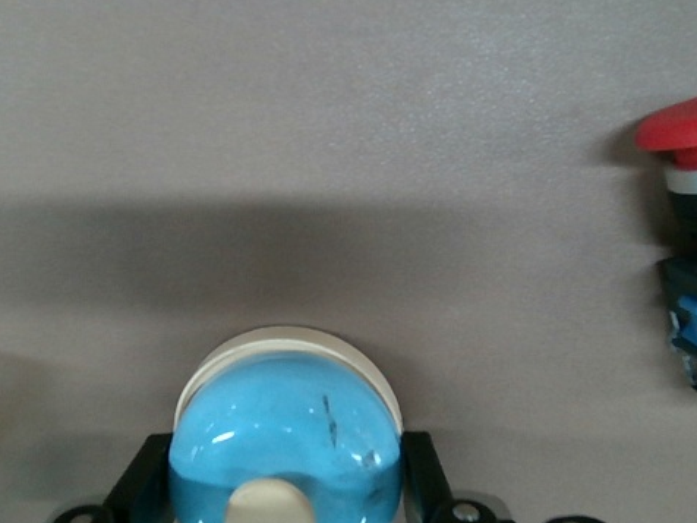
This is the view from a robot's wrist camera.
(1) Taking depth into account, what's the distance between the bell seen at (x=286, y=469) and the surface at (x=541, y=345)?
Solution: 3.1 inches
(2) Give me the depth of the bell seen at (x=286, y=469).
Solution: 4.8 inches
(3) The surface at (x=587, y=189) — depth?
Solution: 6.0 inches
